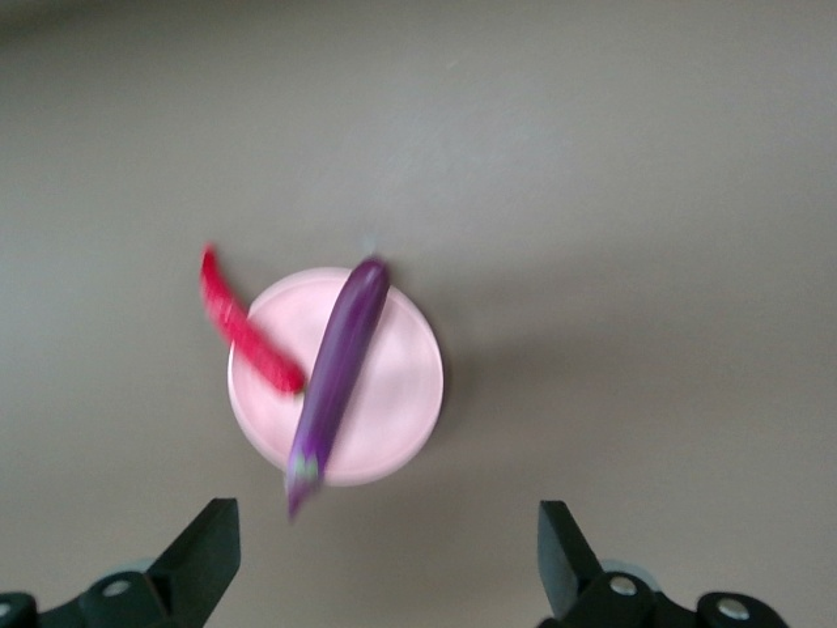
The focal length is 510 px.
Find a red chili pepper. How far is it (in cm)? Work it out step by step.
Location: (225, 313)
Edges: (202, 270), (290, 393)
Size in the image = √((290 - 202)² + (393 - 270)²) = 151 px
True size ≈ 14.2 cm
Depth = focal length · true size / size in the image = 510 · 14.2 / 151 = 48.0 cm
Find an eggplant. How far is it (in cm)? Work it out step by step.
Location: (358, 306)
Edges: (309, 379), (351, 394)
Size in the image = √((351 - 309)² + (394 - 379)²) = 45 px
True size ≈ 3.9 cm
Depth = focal length · true size / size in the image = 510 · 3.9 / 45 = 44.2 cm
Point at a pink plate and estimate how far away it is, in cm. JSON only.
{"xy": [390, 418], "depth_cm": 49.4}
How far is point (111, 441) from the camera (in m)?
0.523
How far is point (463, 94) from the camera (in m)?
0.434
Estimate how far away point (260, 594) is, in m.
0.555
